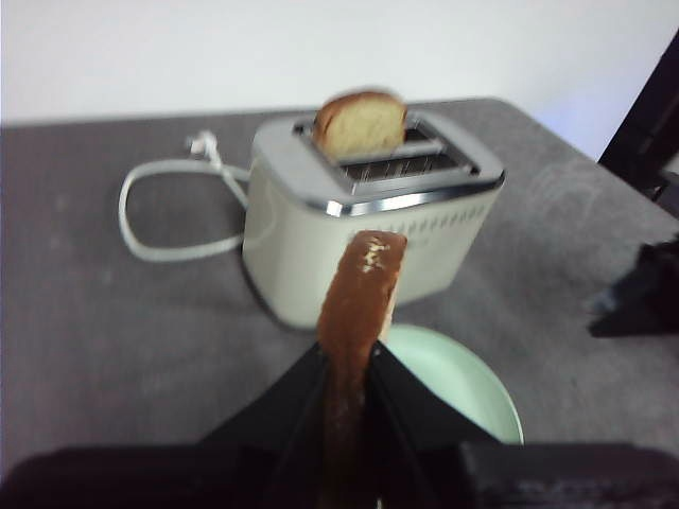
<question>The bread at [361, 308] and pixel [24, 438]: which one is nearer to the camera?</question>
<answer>the bread at [361, 308]</answer>
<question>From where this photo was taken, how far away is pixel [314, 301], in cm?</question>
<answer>about 47.8 cm</answer>
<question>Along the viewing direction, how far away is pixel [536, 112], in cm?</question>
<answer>about 130.9 cm</answer>
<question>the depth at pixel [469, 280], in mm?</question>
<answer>about 640 mm</answer>
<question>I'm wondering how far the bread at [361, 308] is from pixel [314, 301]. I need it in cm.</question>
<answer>about 36.5 cm</answer>
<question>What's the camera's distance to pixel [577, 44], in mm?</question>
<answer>about 1192 mm</answer>
